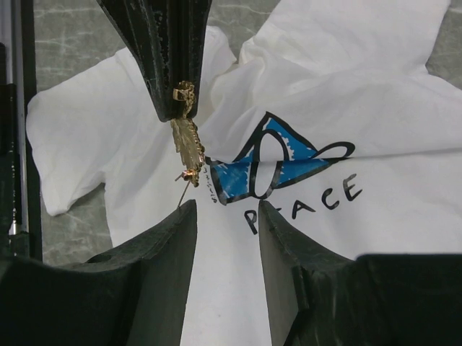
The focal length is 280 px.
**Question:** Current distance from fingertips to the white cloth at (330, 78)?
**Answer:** about 22.7 cm

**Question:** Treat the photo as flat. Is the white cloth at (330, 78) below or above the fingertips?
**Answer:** above

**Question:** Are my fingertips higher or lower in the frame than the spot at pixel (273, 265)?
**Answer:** higher

